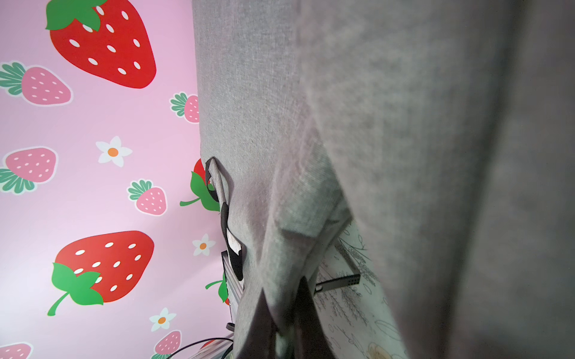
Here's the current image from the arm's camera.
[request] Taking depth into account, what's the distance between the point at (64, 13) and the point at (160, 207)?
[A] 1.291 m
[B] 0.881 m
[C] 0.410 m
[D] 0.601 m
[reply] C
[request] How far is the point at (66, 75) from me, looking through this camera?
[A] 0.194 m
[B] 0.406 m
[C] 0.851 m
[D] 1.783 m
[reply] B
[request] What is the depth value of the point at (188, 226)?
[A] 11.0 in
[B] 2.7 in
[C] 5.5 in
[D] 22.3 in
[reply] D
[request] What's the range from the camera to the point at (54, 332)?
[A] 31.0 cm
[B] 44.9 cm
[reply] B
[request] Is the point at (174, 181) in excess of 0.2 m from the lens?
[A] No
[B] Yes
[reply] B
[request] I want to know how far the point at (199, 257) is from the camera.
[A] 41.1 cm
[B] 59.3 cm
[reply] B
